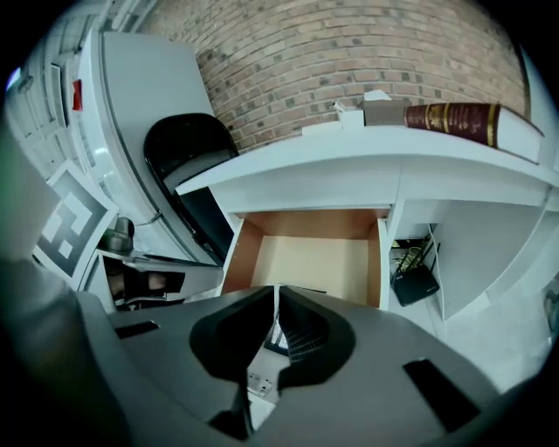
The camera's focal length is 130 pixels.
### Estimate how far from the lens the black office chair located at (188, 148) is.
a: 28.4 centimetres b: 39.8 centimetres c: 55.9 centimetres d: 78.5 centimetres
b

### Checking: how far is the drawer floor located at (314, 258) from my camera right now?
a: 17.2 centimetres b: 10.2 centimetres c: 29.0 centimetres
c

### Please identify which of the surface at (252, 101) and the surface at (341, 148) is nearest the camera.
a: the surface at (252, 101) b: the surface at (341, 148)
b

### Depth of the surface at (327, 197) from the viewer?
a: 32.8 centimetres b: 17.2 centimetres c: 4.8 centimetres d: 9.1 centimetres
b

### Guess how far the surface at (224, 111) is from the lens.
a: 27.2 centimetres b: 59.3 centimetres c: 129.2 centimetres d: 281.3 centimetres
b

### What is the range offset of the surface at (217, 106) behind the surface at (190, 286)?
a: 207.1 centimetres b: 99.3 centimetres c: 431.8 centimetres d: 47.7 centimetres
d

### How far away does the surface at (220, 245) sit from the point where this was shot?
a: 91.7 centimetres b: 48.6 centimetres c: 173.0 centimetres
b

